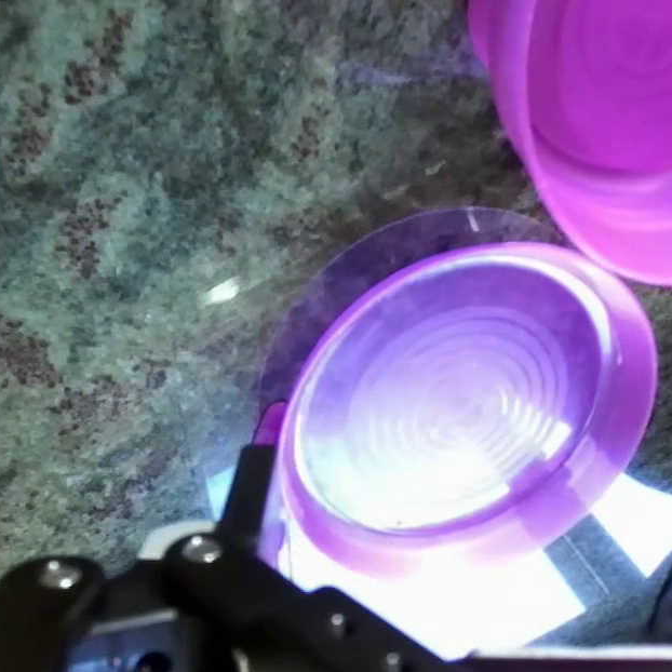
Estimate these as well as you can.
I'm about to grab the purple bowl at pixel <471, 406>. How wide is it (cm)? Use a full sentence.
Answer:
The width across the purple bowl at pixel <471, 406> works out to 17.9cm.
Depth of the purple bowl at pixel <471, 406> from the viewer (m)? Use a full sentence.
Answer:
Relative to the camera, the purple bowl at pixel <471, 406> sits at a depth of 0.377m.
